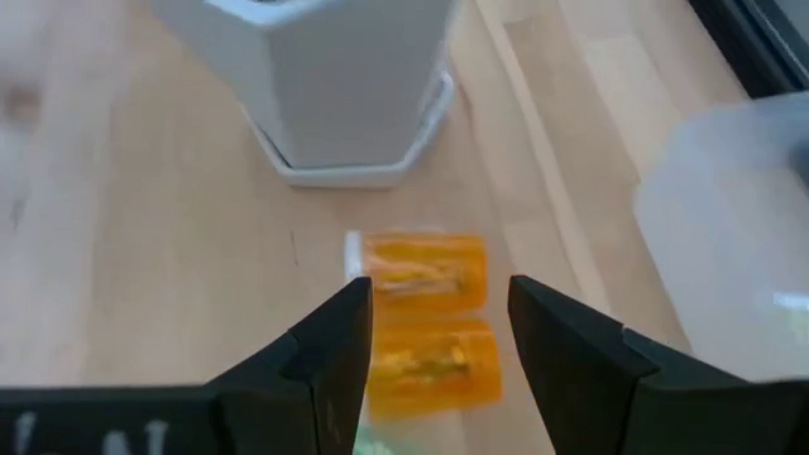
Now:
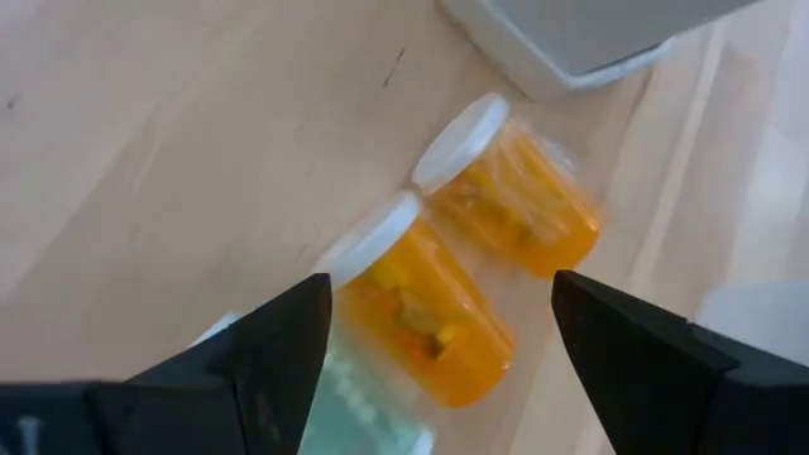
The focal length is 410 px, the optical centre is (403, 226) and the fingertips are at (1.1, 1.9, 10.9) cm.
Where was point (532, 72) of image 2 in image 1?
[374, 177]
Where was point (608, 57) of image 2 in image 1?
[412, 128]
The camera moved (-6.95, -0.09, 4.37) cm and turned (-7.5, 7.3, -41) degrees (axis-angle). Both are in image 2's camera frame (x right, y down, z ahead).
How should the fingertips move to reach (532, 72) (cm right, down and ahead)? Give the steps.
Same point in image 1: (374, 177)
Lens distortion: small
Without the rotation = (374, 177) rotated by (7.5, -7.3, 41) degrees = (384, 99)
Disparity in x = 384 - 532 = -148 px
Pixels from centre = 384 - 403 = -19 px
Depth = (focal length * move right - pixels from centre * move ahead) / disparity = (410 * (-6.95) - (-19) * 4.37) / (-148) = (-2849.5 - (-83.03)) / (-148) = -2766.47 / (-148) = 18.7 cm
Right of the camera = (x - centre x) * depth / focal length = (532 - 403) * 18.7 / 410 = 5.9 cm
Down from the camera = (y - centre y) * depth / focal length = (72 - 226) * 18.7 / 410 = -7.0 cm
From the fingertips = (right, down, depth) - fingertips = (5.9, -7.0, 18.7) - (1.1, 1.9, 10.9) = (4.8, -8.9, 7.8) cm
Between the fingers? no
